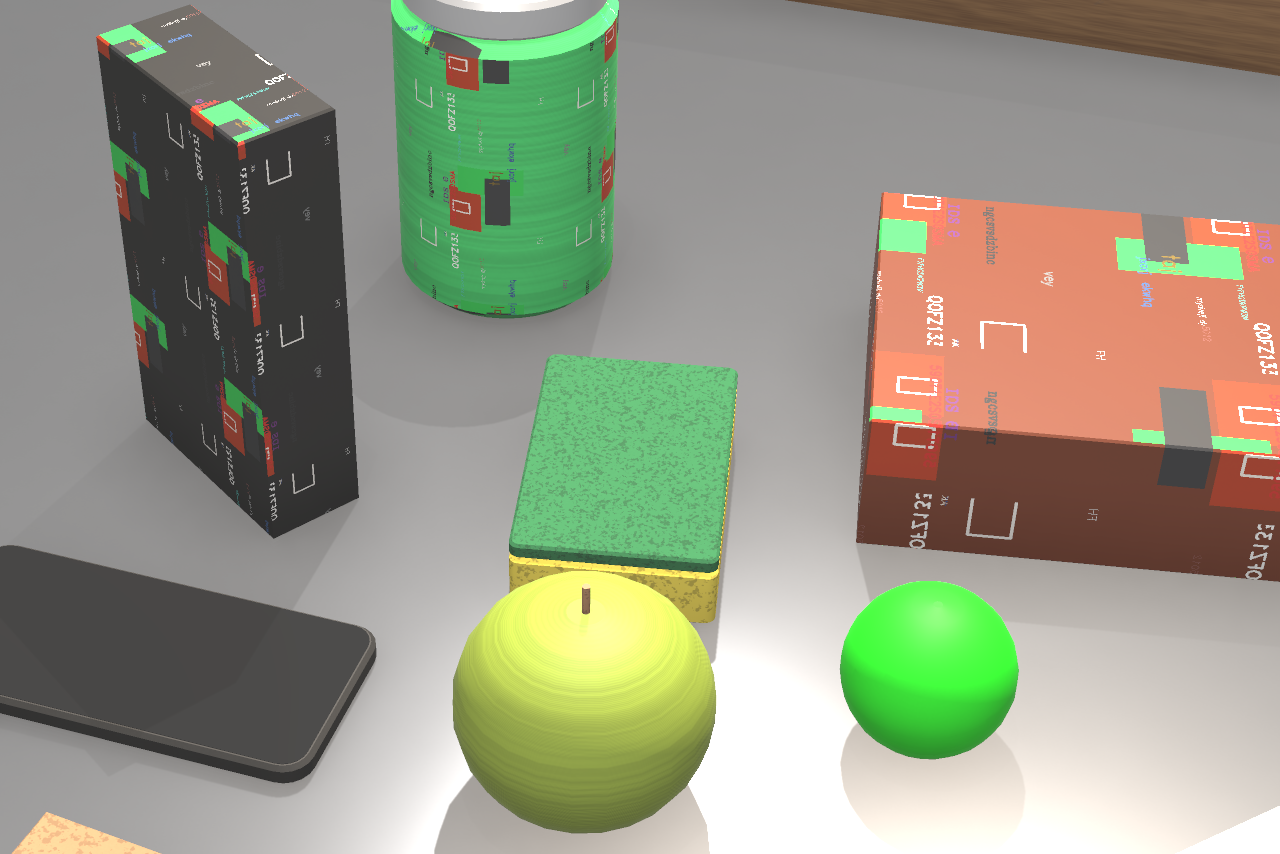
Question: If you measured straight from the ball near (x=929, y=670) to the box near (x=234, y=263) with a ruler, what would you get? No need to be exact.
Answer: Around 26 centimetres

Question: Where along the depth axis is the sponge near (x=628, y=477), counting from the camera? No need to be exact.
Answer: Around 82 centimetres

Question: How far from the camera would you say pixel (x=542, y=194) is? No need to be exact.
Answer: Around 91 centimetres

